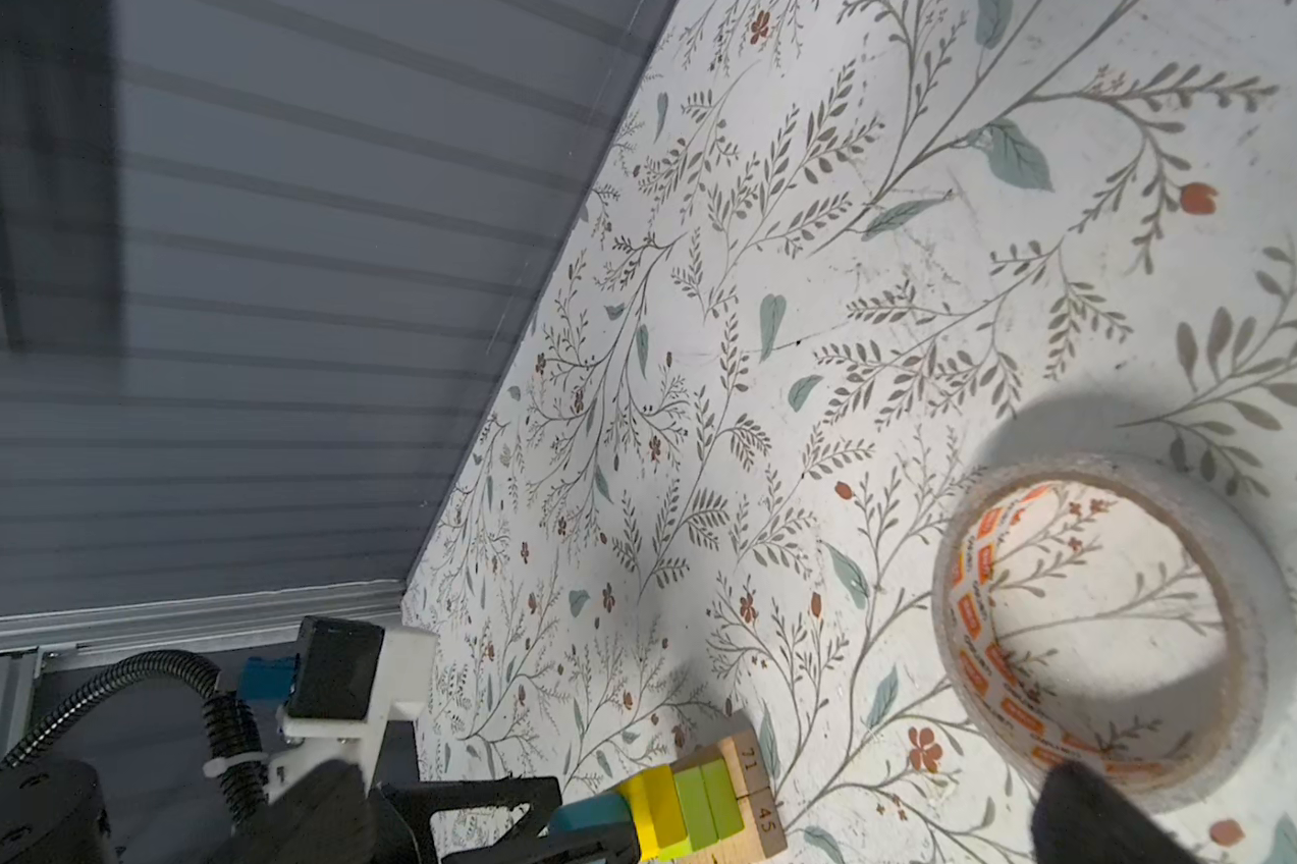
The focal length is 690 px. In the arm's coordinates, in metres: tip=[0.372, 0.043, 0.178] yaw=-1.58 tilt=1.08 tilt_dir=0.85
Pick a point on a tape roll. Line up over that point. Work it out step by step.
Tape roll: at (1115, 623)
Spot straight below the gripper: (1180, 652)
Offset right in the image ~ -0.017 m
Offset up in the image ~ 0.006 m
Image right, in the arm's axes = (cos(yaw), sin(yaw)) = (cos(-1.58), sin(-1.58)) = (-0.009, -1.000)
Image up, in the arm's axes = (-sin(yaw), cos(yaw)) = (1.000, -0.009)
Move = offset right * image right + offset up * image up = -0.017 * (-0.009, -1.000) + 0.006 * (1.000, -0.009) = (0.006, 0.017) m
Goal = tip + move = (0.372, 0.043) + (0.006, 0.017) = (0.378, 0.060) m
Distance to move = sqrt(0.006**2 + 0.017**2) = 0.018 m
Lined up before moving (within 0.02 m)? 0.018 < 0.02, so yes
